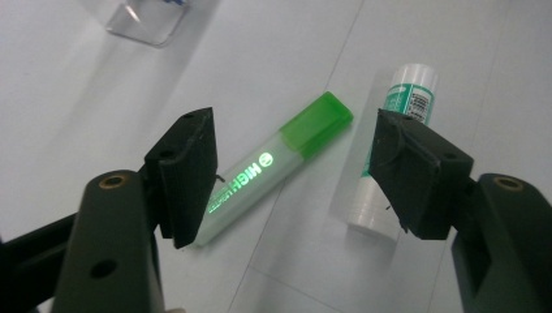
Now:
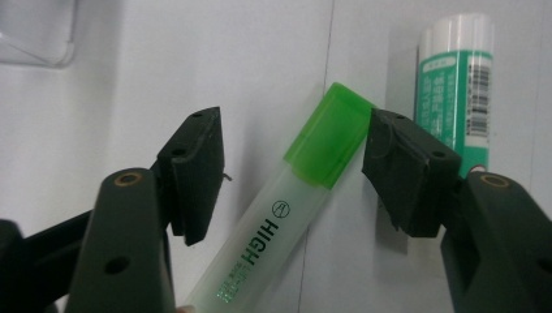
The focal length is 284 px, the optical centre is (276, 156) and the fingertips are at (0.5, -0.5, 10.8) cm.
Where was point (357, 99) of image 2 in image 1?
[339, 104]
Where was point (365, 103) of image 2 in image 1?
[343, 107]
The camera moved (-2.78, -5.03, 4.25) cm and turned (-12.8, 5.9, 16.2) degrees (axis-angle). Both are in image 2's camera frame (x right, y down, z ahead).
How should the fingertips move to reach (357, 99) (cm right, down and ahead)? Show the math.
Same point in image 1: (339, 104)
Lens distortion: small
Corrected for the turn = (339, 104) rotated by (12.8, -5.9, -16.2) degrees = (286, 24)
Shift in y = 24 - 99 = -75 px
Pixels from centre = 24 - 156 = -132 px
Depth = (focal length × move down - pixels from centre × move ahead) / shift = (284 × (-5.03) - (-132) × 4.25) / (-75) = (-1428.52 - (-561)) / (-75) = -867.52 / (-75) = 11.6 cm
Right of the camera = (x - centre x) × depth / focal length = (357 - 276) × 11.6 / 284 = 3.3 cm
Down from the camera = (y - centre y) × depth / focal length = (99 - 156) × 11.6 / 284 = -2.3 cm
From the fingertips = (right, down, depth) - fingertips = (3.3, -2.3, 11.6) - (0.5, -0.5, 10.8) = (2.8, -1.8, 0.8) cm
Between the fingers? maybe
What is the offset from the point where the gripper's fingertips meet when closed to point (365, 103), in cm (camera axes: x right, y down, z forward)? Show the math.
Same point in image 1: (343, 107)
Lens distortion: small
Corrected for the turn = (343, 107) rotated by (12.8, -5.9, -16.2) degrees = (290, 26)
Shift in y = 26 - 103 = -77 px
Pixels from centre = 26 - 156 = -130 px
Depth = (focal length × move down - pixels from centre × move ahead) / shift = (284 × (-5.03) - (-130) × 4.25) / (-77) = (-1428.52 - (-552.5)) / (-77) = -876.02 / (-77) = 11.4 cm
Right of the camera = (x - centre x) × depth / focal length = (365 - 276) × 11.4 / 284 = 3.6 cm
Down from the camera = (y - centre y) × depth / focal length = (103 - 156) × 11.4 / 284 = -2.1 cm
From the fingertips = (right, down, depth) - fingertips = (3.6, -2.1, 11.4) - (0.5, -0.5, 10.8) = (3.1, -1.6, 0.6) cm
Between the fingers? maybe
